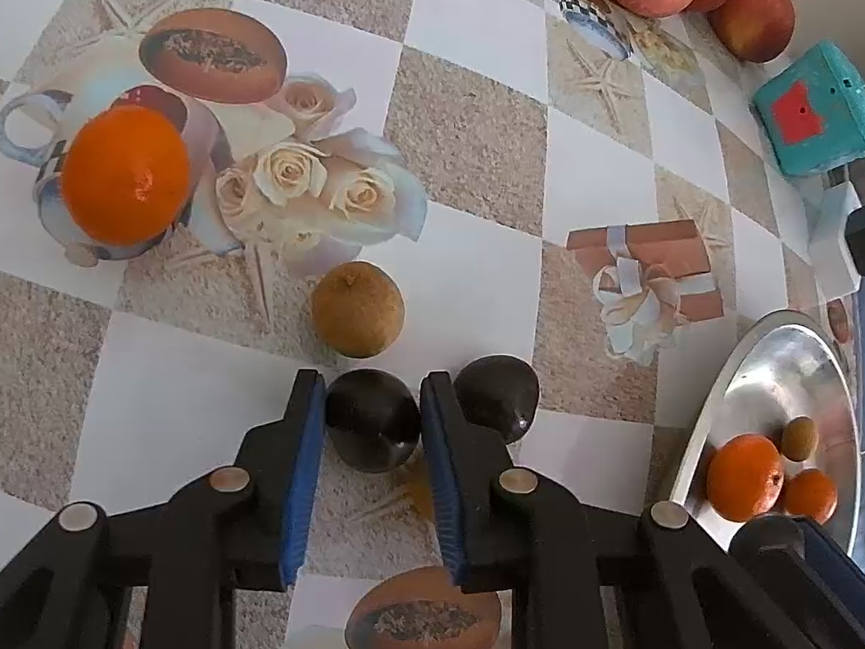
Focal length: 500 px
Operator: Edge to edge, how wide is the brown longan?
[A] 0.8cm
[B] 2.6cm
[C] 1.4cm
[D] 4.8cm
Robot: B
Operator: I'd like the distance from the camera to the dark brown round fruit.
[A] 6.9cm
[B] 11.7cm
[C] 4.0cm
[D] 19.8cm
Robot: B
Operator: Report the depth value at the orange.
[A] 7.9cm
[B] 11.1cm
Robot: B
